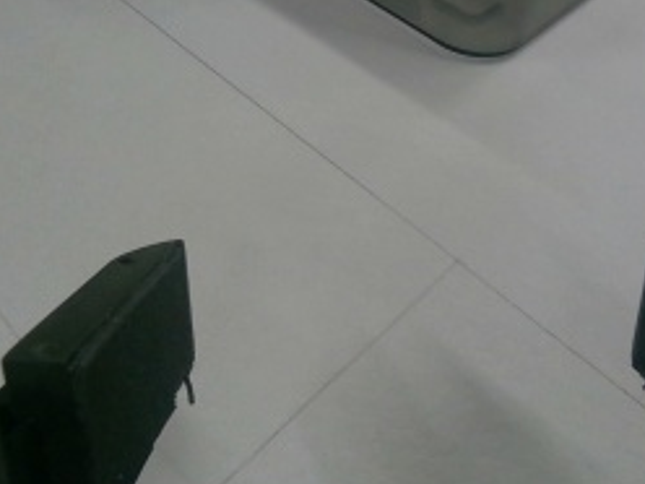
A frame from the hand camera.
### Which is closer to where the photo was taken from, pixel column 425, row 19 or pixel column 58, row 417? Reply in plain English.
Should be pixel column 58, row 417.

### Distance from pixel column 425, row 19 to pixel column 586, row 365? Reply in plain English.
12.9 cm

### How far does pixel column 331, row 443 lie from the point of view of this shot? Reply in plain English.
I'd estimate 12.6 cm.

### depth from camera for pixel column 48, row 391
Reply in plain English.
Estimated at 6.4 cm.

